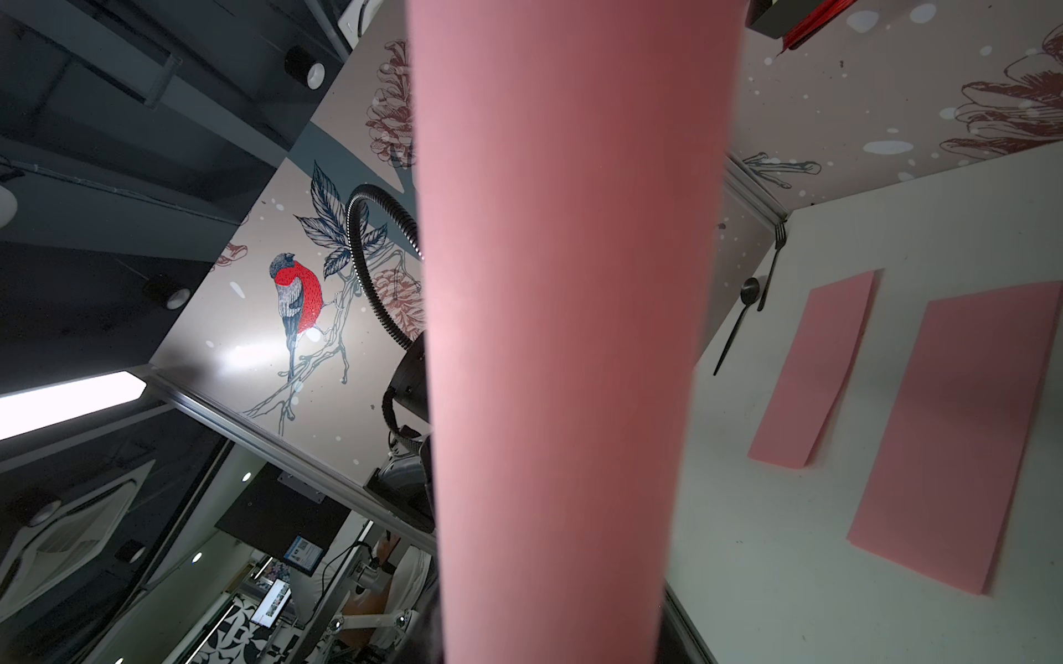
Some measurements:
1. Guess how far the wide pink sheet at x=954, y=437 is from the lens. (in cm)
37.2 cm.
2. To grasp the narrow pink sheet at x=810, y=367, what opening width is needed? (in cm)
9.5 cm.
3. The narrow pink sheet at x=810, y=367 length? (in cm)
30.6 cm.
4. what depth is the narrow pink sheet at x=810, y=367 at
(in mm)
559 mm.
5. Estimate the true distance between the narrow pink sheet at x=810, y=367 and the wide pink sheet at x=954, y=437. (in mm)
193 mm.
